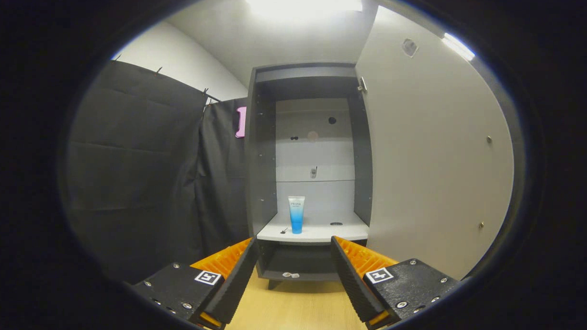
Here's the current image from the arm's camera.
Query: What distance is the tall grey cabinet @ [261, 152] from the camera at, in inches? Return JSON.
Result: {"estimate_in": 20.2}
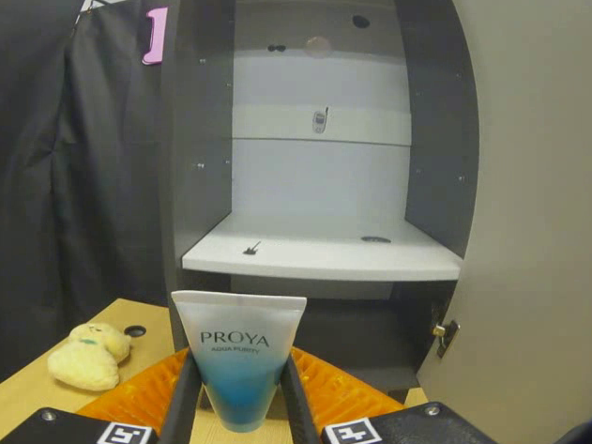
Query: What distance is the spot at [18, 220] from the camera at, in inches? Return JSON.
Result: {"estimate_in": 22.9}
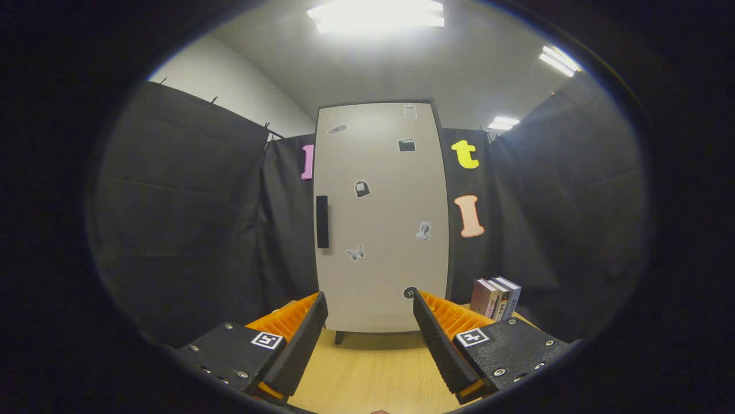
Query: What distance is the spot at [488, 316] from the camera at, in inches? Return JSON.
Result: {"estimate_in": 19.3}
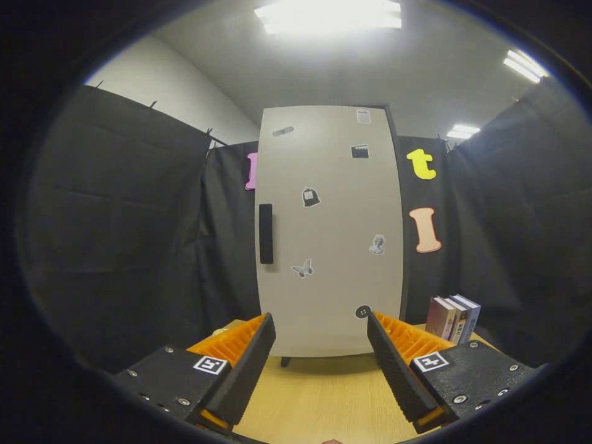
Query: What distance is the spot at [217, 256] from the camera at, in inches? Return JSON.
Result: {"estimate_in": 42.1}
